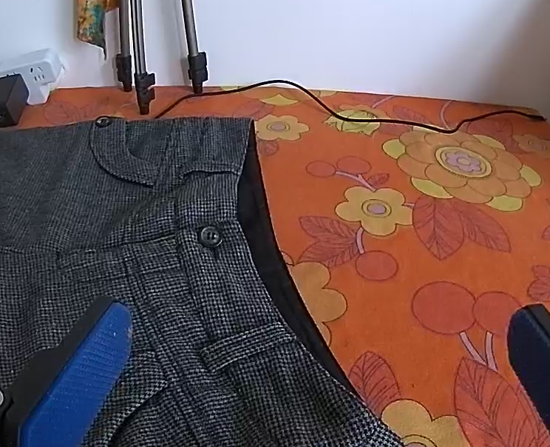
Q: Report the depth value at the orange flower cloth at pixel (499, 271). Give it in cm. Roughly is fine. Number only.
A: 32
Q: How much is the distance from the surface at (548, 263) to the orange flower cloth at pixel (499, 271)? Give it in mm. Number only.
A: 52
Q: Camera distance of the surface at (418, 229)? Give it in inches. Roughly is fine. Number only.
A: 14
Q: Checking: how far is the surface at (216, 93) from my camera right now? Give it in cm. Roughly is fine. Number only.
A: 58
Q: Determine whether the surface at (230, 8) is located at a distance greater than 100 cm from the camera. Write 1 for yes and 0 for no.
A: 0
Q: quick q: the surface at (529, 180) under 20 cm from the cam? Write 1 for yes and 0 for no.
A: 0
